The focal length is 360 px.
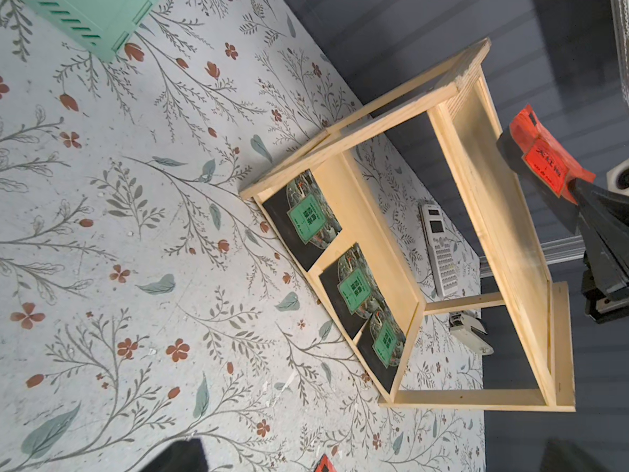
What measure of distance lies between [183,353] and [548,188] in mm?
306

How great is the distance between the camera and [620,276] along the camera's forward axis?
230mm

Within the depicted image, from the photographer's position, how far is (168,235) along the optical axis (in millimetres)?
318

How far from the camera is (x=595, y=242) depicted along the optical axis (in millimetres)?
240

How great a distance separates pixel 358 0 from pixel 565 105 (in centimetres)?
36.2

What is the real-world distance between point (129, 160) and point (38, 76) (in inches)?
2.73

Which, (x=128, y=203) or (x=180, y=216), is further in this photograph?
(x=180, y=216)

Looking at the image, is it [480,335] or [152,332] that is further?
[480,335]

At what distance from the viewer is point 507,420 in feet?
2.294

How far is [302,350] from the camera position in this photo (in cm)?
38.9

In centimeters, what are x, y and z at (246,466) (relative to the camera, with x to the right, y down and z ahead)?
(-5.6, 18.7, 31.5)

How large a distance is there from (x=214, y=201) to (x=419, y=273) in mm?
389

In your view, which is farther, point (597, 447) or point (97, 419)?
point (597, 447)

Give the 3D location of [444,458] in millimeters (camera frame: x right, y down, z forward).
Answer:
(211, 338, 541)

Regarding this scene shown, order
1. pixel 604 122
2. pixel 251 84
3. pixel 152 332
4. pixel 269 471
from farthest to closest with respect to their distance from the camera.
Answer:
pixel 604 122, pixel 251 84, pixel 269 471, pixel 152 332

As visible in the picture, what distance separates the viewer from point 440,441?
0.543 metres

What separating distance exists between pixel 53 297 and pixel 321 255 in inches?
9.02

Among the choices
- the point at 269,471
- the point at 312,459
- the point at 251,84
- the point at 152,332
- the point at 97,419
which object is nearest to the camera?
the point at 97,419

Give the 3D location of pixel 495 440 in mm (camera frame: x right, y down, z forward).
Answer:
(384, 406, 691)

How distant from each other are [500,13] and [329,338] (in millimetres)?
468

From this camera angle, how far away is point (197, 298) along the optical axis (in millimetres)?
322

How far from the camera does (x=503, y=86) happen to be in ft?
1.788

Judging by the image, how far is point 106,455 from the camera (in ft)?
0.828
